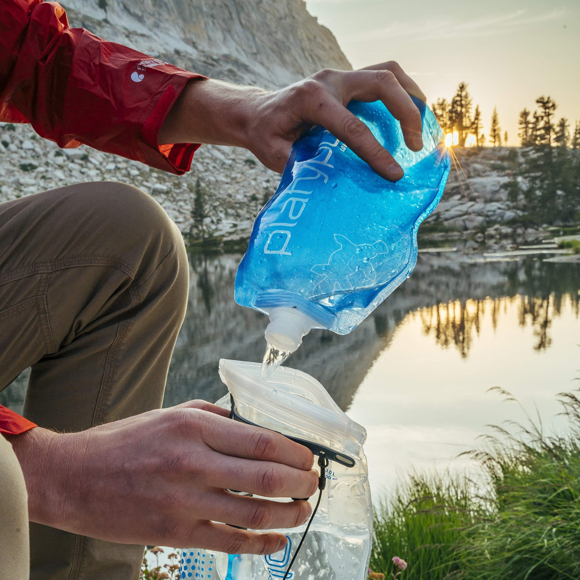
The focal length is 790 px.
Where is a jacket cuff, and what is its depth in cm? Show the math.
Pixel: (155, 123)
Opposite edges: (169, 170), (176, 75)
Span in the image = √((176 − 169)² + (170 − 75)²) = 95 px
Real span ≈ 8.5 cm
Depth = focal length × real span / span in the image = 790 × 8.5 / 95 = 70.7 cm
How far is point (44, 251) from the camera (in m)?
0.640
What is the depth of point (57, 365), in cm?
65.1
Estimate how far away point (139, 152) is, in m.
0.730
